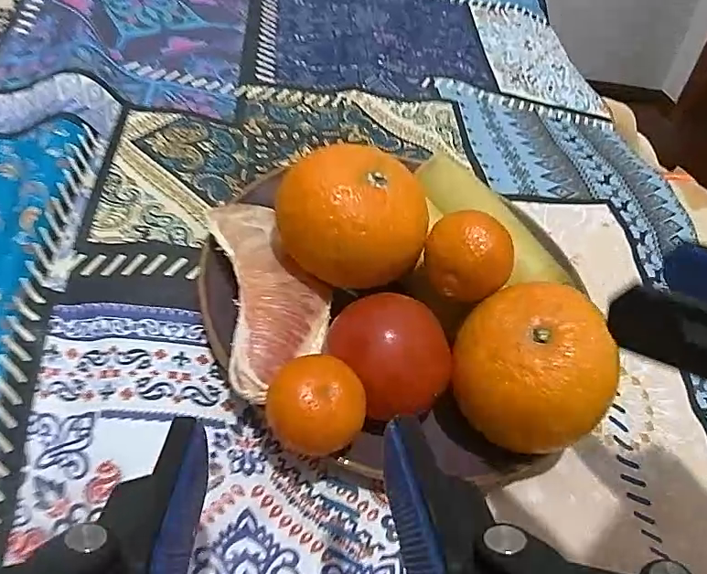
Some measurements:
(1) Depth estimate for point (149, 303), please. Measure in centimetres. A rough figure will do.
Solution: 23 cm
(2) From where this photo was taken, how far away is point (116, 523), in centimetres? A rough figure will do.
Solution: 8 cm
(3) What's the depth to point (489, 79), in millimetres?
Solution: 457 mm
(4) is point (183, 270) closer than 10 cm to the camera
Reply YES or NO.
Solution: NO
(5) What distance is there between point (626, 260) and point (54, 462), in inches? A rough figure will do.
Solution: 13 in
